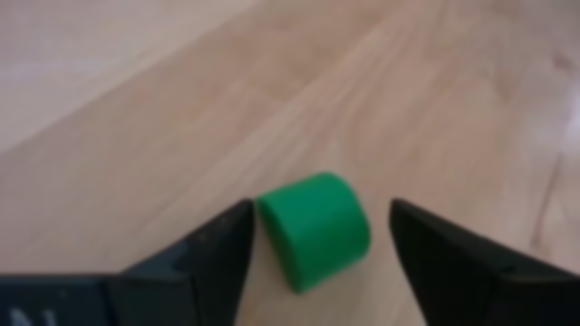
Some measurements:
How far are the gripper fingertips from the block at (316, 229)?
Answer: 1.4 cm.
